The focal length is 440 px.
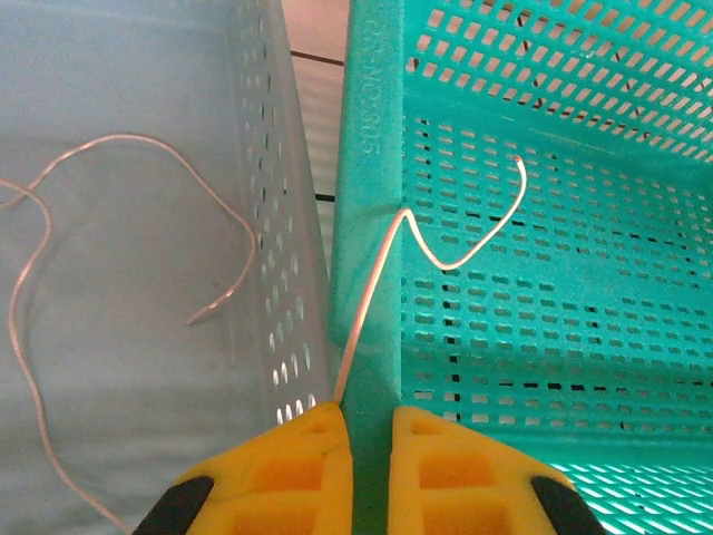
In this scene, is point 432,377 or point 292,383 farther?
point 432,377

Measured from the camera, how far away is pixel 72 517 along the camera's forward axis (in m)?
0.153

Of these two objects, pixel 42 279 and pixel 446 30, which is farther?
pixel 446 30

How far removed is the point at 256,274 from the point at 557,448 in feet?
0.561

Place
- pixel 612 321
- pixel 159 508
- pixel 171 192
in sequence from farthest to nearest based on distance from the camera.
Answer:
1. pixel 612 321
2. pixel 171 192
3. pixel 159 508

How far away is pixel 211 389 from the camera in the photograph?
0.182m

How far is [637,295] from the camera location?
10.92 inches

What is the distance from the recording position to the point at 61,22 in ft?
0.730

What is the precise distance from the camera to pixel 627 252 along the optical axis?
0.289 metres

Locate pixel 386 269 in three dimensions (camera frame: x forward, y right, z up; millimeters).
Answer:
(102, 7, 0)

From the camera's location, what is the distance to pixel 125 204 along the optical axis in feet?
0.653

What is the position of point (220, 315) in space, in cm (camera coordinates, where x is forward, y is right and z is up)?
(19.4, -5.9, -2.0)

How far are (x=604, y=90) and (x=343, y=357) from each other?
10.55 inches

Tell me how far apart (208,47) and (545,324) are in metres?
0.244

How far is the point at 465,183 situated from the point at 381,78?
15.4 cm

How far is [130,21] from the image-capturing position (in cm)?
23.6

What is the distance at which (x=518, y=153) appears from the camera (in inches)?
11.32
